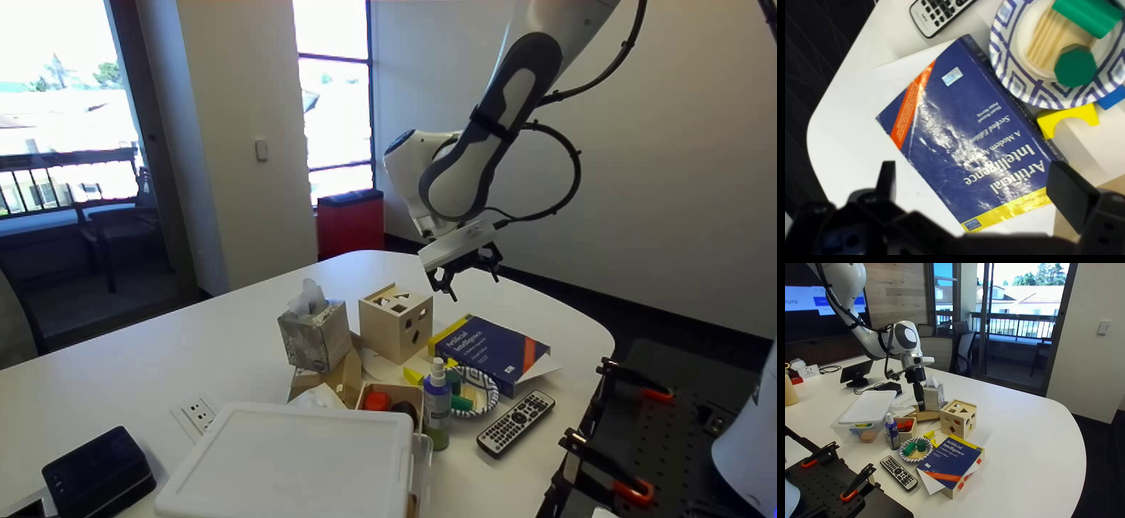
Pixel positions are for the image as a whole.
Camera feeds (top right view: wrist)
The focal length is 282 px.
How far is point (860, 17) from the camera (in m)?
1.34
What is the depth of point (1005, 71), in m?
0.33
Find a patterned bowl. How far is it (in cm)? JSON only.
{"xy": [1015, 86], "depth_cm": 33.4}
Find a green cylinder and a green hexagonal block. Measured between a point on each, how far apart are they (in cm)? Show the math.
Green cylinder: pixel (1090, 17), depth ~ 28.2 cm
Green hexagonal block: pixel (1075, 68), depth ~ 28.8 cm
Gap in the image plane ~ 5.0 cm
Depth gap = 28.8 - 28.2 = 0.6 cm
Distance = sqrt(gap in the image plane**2 + depth gap**2) = sqrt(5.0**2 + 0.6**2) = 5.0 cm
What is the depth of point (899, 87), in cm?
44.3
